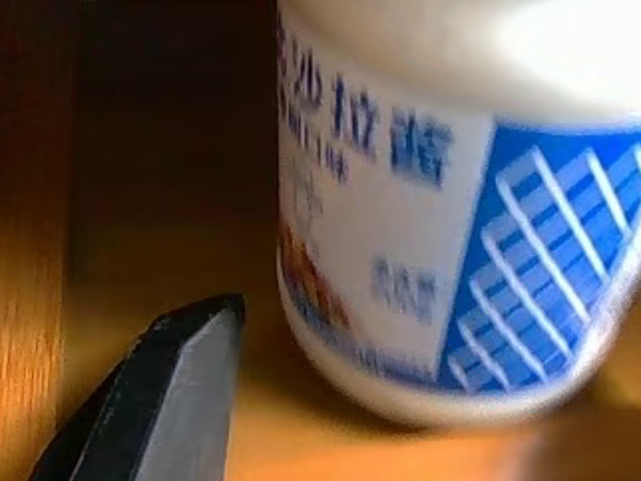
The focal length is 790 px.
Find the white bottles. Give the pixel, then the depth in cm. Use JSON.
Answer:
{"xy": [514, 104], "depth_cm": 7.9}

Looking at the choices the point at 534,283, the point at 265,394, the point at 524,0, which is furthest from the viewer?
the point at 265,394

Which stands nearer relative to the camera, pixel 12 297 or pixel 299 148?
pixel 299 148

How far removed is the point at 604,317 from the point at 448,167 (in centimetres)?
4.1

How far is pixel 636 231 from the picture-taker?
9.7 cm

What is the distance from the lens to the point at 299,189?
4.11 inches

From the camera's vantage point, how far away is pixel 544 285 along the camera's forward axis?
9.8 cm

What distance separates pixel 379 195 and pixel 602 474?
6.1 centimetres

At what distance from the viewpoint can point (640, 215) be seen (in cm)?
9.5

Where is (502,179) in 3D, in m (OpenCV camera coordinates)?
(0.020, -0.007, 0.086)

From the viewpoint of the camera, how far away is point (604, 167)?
0.279ft

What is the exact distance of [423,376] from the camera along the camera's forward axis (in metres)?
0.111

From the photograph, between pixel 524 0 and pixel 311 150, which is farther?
pixel 311 150

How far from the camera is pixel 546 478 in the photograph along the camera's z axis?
117 mm

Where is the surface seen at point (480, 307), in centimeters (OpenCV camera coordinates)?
(2.1, 0.9, 10.0)

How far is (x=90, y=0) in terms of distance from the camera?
0.739 ft

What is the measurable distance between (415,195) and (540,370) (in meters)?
0.038

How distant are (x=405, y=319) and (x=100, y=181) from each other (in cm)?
9.0
